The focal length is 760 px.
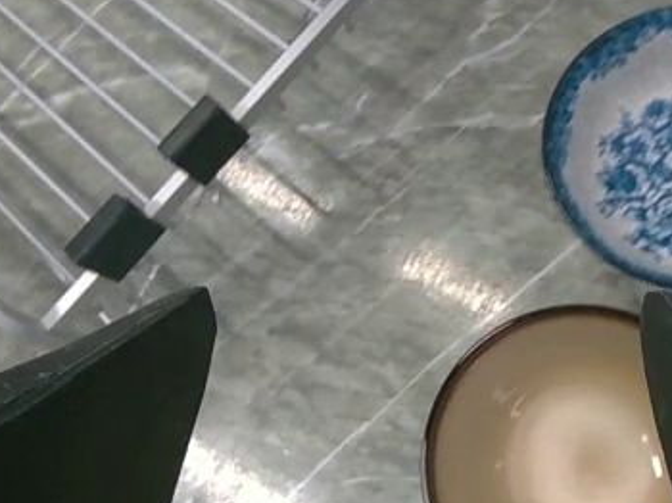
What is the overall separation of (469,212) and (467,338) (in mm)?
59

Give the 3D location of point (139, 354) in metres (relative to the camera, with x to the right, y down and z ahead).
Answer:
(-0.030, 0.016, 0.123)

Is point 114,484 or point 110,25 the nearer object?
point 114,484

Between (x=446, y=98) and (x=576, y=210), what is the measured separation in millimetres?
108

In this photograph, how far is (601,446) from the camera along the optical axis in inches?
11.88

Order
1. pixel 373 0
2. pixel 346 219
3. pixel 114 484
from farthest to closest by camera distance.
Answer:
pixel 373 0
pixel 346 219
pixel 114 484

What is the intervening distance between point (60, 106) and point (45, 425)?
15.01 inches

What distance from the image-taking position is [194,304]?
147mm

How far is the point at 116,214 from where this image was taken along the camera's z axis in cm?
30.6

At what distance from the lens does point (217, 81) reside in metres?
0.416

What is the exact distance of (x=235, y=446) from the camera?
1.177ft

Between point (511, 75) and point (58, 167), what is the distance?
250 mm

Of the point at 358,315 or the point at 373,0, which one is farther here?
the point at 373,0

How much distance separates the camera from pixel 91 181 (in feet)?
1.392

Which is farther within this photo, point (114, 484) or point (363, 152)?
point (363, 152)

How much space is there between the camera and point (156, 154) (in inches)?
16.37

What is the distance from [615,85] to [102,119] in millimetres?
276

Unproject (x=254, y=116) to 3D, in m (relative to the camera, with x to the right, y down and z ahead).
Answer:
(-0.035, -0.059, 0.336)

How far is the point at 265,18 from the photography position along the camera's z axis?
0.417 metres

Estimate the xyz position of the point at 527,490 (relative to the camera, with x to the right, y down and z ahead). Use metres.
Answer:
(0.079, 0.098, 0.307)

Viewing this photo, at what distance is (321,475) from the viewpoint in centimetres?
34.2

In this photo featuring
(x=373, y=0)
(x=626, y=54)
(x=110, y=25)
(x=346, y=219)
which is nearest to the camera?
(x=626, y=54)

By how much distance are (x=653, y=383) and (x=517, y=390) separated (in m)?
0.160
